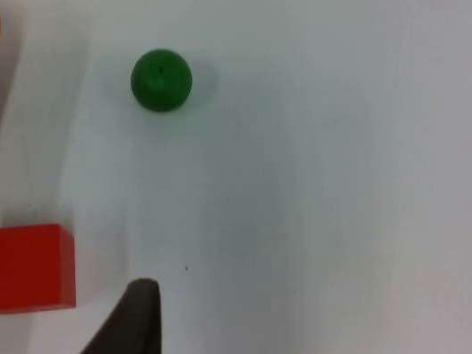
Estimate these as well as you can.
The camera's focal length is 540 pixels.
open gripper how much for the green ball?
A) 8 cm B) 4 cm C) 3 cm
=> B
I want to know how far the green ball at (161, 80) is from the red cube at (24, 267).
A) 23 cm B) 15 cm
=> B
Which is closer: the red cube, the green ball?
A) the green ball B) the red cube
=> B
